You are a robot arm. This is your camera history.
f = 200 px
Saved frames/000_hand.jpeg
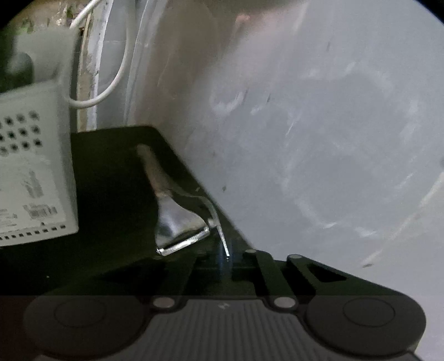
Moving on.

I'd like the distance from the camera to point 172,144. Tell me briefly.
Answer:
It's roughly 33.0 cm from the lens.
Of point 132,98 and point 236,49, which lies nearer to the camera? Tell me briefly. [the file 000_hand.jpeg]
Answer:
Point 236,49 is closest.
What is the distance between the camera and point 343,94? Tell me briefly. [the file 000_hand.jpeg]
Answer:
12.6 cm from the camera.
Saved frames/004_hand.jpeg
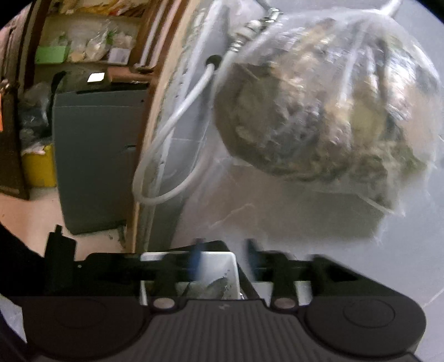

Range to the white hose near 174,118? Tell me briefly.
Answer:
It's 39.9 cm away.
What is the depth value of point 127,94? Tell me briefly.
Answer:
The depth is 72.4 cm.
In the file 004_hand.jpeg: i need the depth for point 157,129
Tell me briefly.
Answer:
I'd say 50.2 cm.
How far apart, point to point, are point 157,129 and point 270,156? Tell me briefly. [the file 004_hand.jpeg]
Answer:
Best guess: 39.1 cm.
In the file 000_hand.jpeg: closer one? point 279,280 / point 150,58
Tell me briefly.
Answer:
Point 279,280 is nearer.
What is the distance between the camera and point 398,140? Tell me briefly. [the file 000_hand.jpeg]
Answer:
Looks like 10.2 cm.
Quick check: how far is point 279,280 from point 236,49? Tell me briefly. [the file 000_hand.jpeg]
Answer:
Around 22.8 cm, point to point.
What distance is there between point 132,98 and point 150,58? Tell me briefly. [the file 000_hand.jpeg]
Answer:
That's roughly 13.1 cm.
